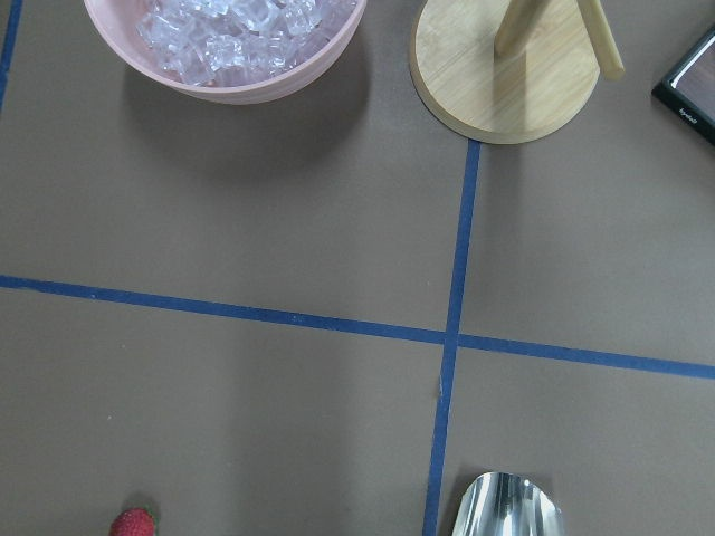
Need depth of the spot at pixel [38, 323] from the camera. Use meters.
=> Around 0.419 m.
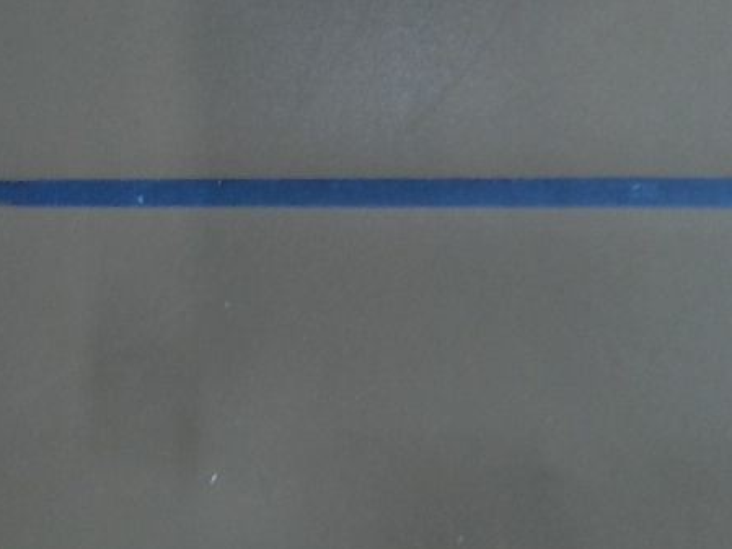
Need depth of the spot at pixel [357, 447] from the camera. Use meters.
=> Around 0.242 m.
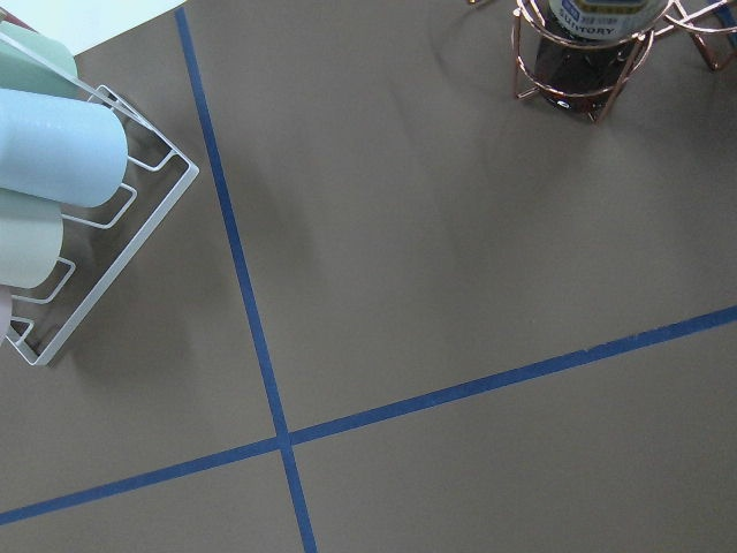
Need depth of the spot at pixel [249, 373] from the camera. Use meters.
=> Around 0.429 m.
